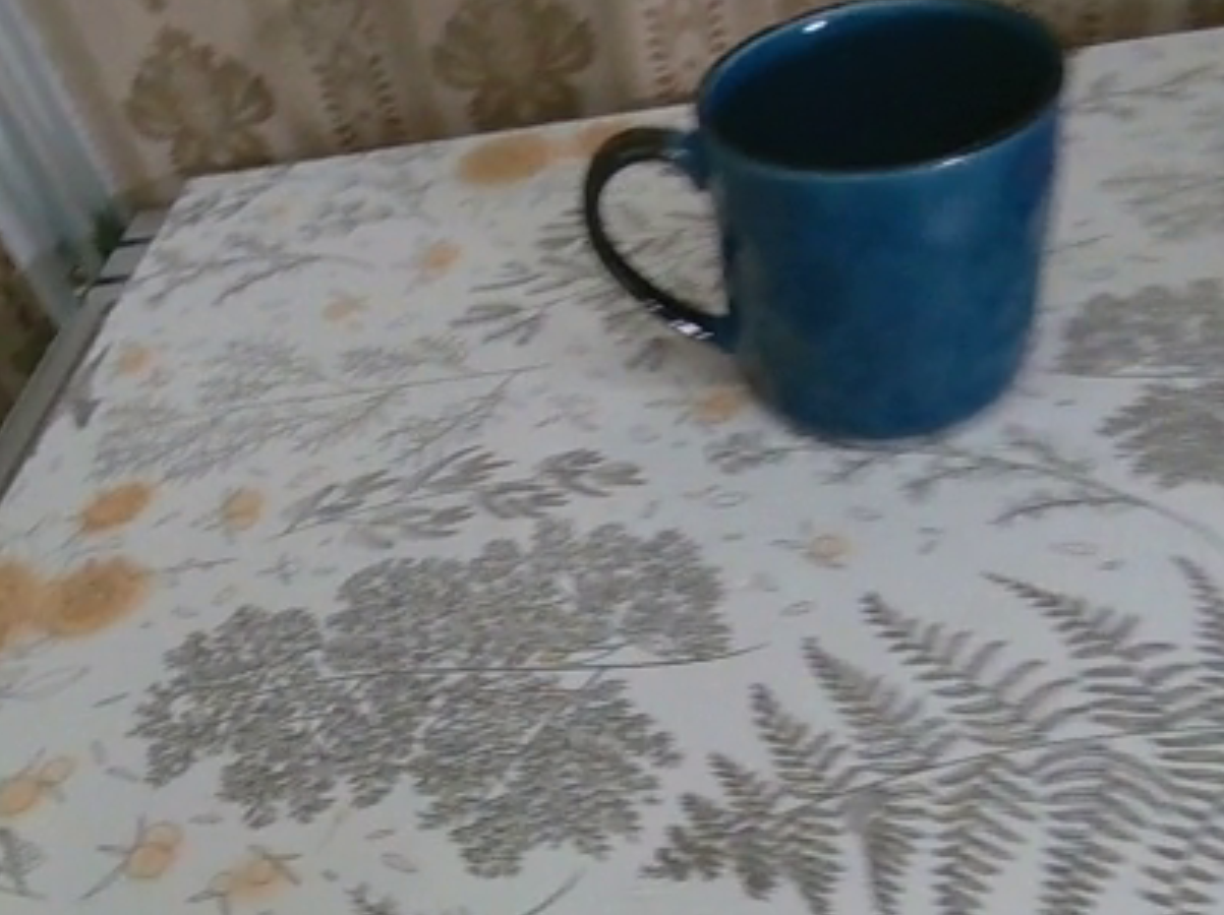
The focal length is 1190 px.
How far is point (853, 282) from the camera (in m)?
0.28
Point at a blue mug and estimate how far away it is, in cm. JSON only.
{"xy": [889, 208], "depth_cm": 26.1}
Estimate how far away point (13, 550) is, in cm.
37.2
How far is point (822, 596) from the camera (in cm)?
29.3
